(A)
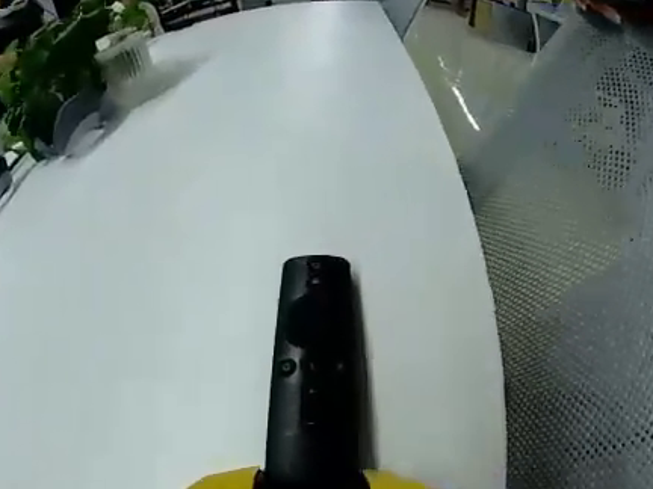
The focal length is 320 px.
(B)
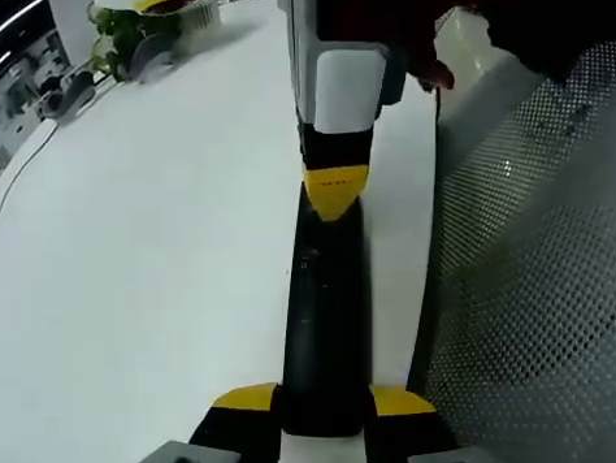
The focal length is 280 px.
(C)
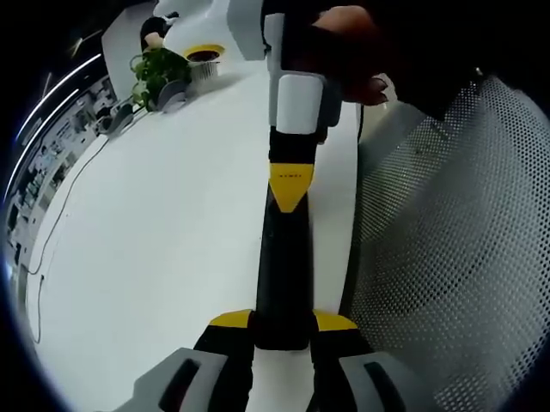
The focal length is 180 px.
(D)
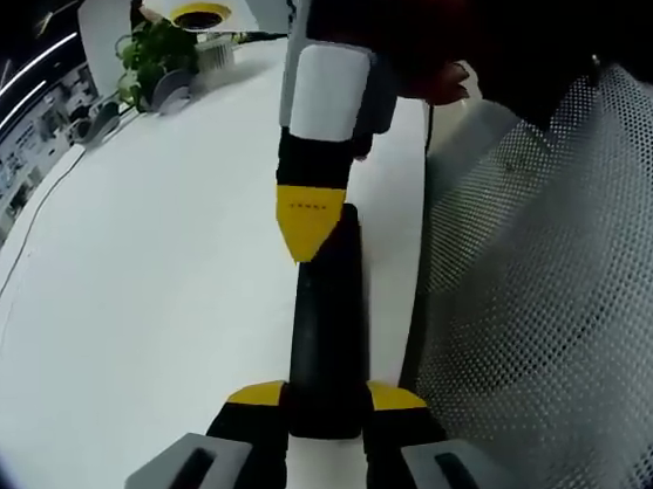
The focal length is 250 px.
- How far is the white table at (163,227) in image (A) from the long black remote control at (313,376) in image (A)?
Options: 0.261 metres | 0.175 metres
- 0.175 metres
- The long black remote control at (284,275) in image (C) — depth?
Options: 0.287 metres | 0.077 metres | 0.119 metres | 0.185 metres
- 0.119 metres
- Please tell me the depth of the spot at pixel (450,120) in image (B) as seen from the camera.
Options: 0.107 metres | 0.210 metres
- 0.210 metres
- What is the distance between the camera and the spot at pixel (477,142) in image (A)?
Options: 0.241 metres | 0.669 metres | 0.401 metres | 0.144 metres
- 0.241 metres
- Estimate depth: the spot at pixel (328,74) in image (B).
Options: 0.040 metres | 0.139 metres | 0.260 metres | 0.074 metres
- 0.074 metres
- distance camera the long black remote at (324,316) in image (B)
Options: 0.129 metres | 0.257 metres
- 0.129 metres
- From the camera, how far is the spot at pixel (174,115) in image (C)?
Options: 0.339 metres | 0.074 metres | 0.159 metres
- 0.339 metres
